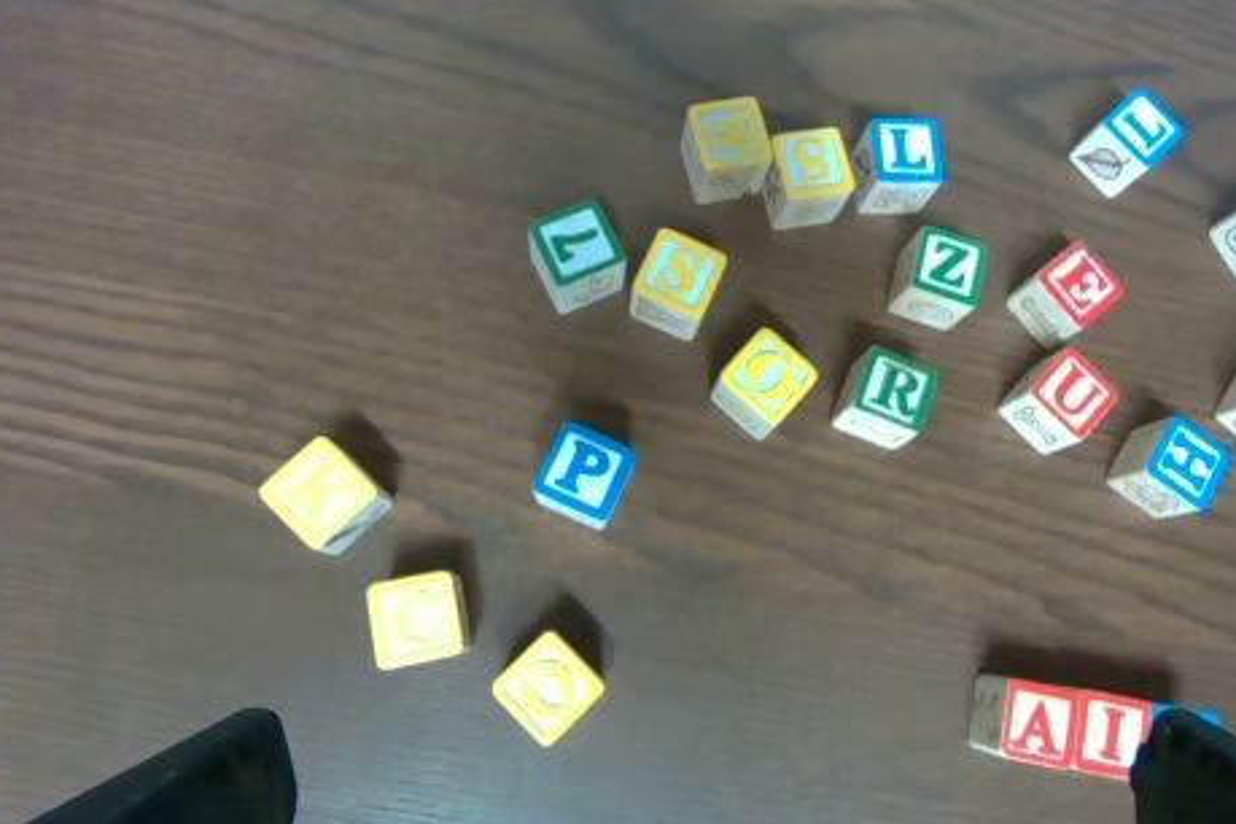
[request] To put the yellow block at (547, 690) at the blue-bordered wooden cube at (588, 464), which way in the frame must it move? Answer with up or down.
[reply] Up.
[request] is the yellow block at (547, 690) less than 4 centimetres across
[reply] Yes.
